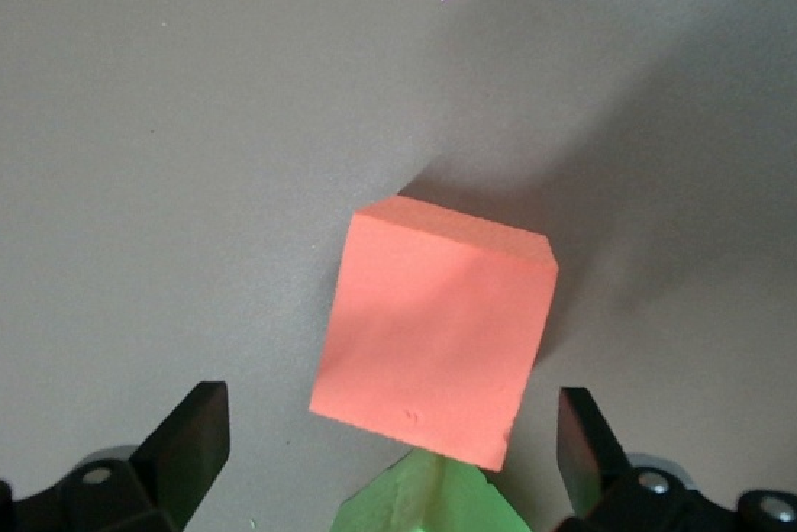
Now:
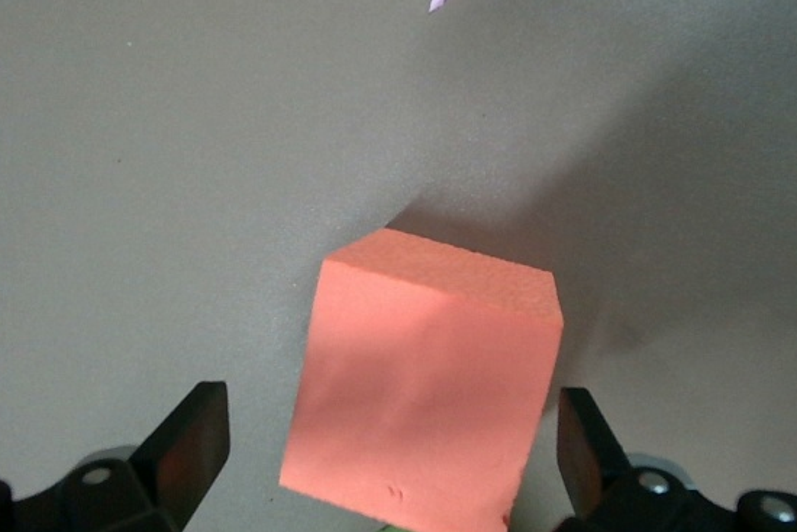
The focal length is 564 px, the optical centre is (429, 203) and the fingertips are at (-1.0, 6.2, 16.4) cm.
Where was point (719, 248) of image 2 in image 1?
[693, 215]
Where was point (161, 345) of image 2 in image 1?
[188, 302]
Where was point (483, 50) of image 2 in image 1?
[488, 36]
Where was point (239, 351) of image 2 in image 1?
[261, 307]
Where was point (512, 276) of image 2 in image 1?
[512, 235]
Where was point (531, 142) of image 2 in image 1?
[529, 120]
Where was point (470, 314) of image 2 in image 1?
[479, 260]
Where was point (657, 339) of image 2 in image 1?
[637, 296]
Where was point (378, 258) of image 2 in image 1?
[398, 215]
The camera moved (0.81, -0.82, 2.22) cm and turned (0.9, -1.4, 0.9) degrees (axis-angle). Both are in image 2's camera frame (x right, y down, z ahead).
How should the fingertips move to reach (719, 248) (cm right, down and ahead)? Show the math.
Match in image 1: (693, 215)
Lens distortion: small
With the camera's turn undone = (693, 215) rotated by (-0.9, 1.4, -0.9) degrees = (710, 220)
Shift in y = 220 − 248 = -28 px
Pixels from centre = 220 − 203 = 17 px
Depth = (focal length × move down − pixels from centre × move ahead) / shift = (564 × (-0.82) − 17 × 2.22) / (-28) = (-462.48 − 37.74) / (-28) = -500.22 / (-28) = 17.9 cm
Right of the camera = (x − centre x) × depth / focal length = (719 − 429) × 17.9 / 564 = 9.2 cm
Down from the camera = (y − centre y) × depth / focal length = (248 − 203) × 17.9 / 564 = 1.4 cm
From the fingertips = (right, down, depth) − fingertips = (9.2, 1.4, 17.9) − (-1.0, 6.2, 16.4) = (10.2, -4.8, 1.5) cm
Would closing now pinch that exact spot? no
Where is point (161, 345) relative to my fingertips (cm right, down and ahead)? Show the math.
Match in image 1: (188, 302)
Lens distortion: small
With the camera's turn undone = (188, 302) rotated by (-0.9, 1.4, -0.9) degrees = (205, 314)
Shift in x = 205 − 161 = 44 px
Pixels from centre = 205 − 429 = -224 px
Depth = (focal length × move right − pixels from centre × move ahead) / shift = (564 × 0.81 − (-224) × 2.22) / 44 = (456.84 − (-497.28)) / 44 = 954.12 / 44 = 21.7 cm
Right of the camera = (x − centre x) × depth / focal length = (161 − 429) × 21.7 / 564 = -10.3 cm
Down from the camera = (y − centre y) × depth / focal length = (345 − 203) × 21.7 / 564 = 5.5 cm
From the fingertips = (right, down, depth) − fingertips = (-10.3, 5.5, 21.7) − (-1.0, 6.2, 16.4) = (-9.3, -0.7, 5.3) cm
Would closing now pinch that exact spot? no
